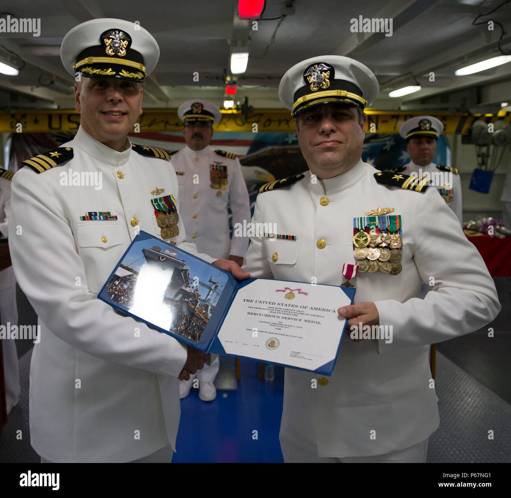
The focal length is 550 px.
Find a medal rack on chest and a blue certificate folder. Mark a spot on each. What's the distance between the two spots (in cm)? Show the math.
Medal rack on chest: at (376, 244), depth ≈ 116.3 cm
Blue certificate folder: at (206, 301), depth ≈ 114.0 cm
Offset across the image ≈ 38.0 cm
Depth offset = 116.3 - 114.0 = 2.3 cm
Total distance = √(offset across the image² + depth offset²) = √(38.0² + 2.3²) = 38.1 cm
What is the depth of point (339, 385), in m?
1.182
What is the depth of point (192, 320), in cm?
110.9
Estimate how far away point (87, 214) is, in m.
1.146
